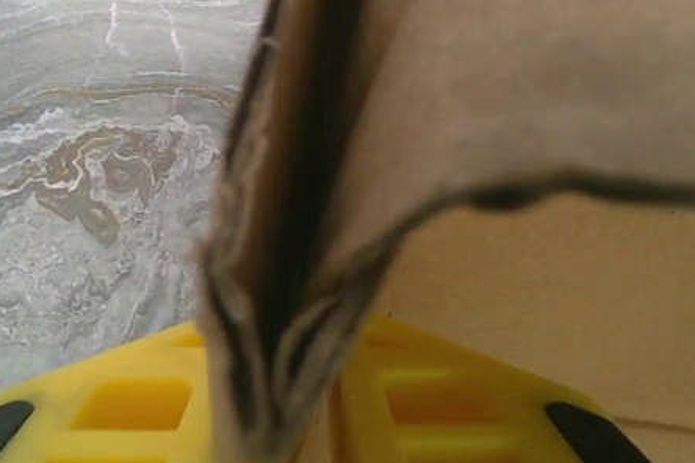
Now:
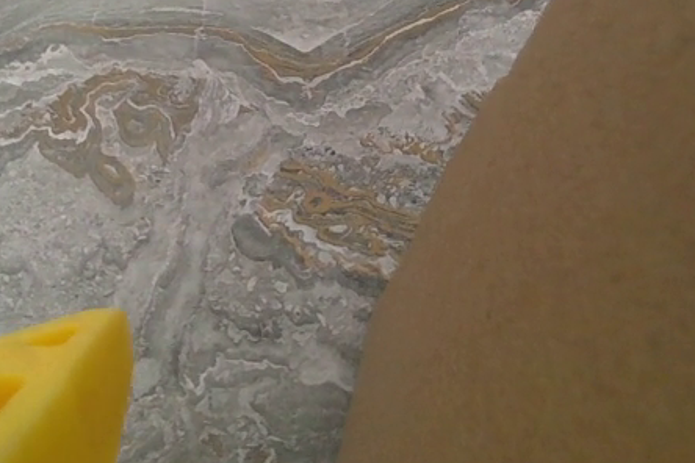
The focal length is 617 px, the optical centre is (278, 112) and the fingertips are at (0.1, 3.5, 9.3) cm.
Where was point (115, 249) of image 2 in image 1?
[100, 282]
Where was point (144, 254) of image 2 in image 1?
[126, 285]
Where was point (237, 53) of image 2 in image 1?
[210, 109]
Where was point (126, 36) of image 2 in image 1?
[113, 98]
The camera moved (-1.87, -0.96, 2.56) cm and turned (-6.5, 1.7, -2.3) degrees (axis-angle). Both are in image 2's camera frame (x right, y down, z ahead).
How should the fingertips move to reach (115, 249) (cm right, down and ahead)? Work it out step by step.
Same point in image 1: (100, 282)
Lens distortion: small
With the camera's turn undone = (100, 282) rotated by (6.5, -1.7, 2.3) degrees = (79, 202)
Shift in y = 202 - 249 = -47 px
Pixels from centre = 202 - 112 = 90 px
Depth = (focal length * move down - pixels from centre * move ahead) / shift = (617 * (-0.96) - 90 * 2.56) / (-47) = (-592.32 - 230.4) / (-47) = -822.72 / (-47) = 17.5 cm
Right of the camera = (x - centre x) * depth / focal length = (115 - 278) * 17.5 / 617 = -4.6 cm
Down from the camera = (y - centre y) * depth / focal length = (249 - 112) * 17.5 / 617 = 3.9 cm
Offset = (right, down, depth) - fingertips = (-4.6, 3.9, 17.5) - (0.1, 3.5, 9.3) = (-4.7, 0.4, 8.2) cm
Between the fingers? no
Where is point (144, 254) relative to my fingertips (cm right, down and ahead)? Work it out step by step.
Same point in image 1: (126, 285)
Lens distortion: small
With the camera's turn undone = (126, 285) rotated by (6.5, -1.7, 2.3) degrees = (105, 206)
Shift in y = 206 - 254 = -48 px
Pixels from centre = 206 - 112 = 94 px
Depth = (focal length * move down - pixels from centre * move ahead) / shift = (617 * (-0.96) - 94 * 2.56) / (-48) = (-592.32 - 240.64) / (-48) = -832.96 / (-48) = 17.4 cm
Right of the camera = (x - centre x) * depth / focal length = (144 - 278) * 17.4 / 617 = -3.8 cm
Down from the camera = (y - centre y) * depth / focal length = (254 - 112) * 17.4 / 617 = 4.0 cm
Offset = (right, down, depth) - fingertips = (-3.8, 4.0, 17.4) - (0.1, 3.5, 9.3) = (-3.9, 0.5, 8.1) cm
Between the fingers? no
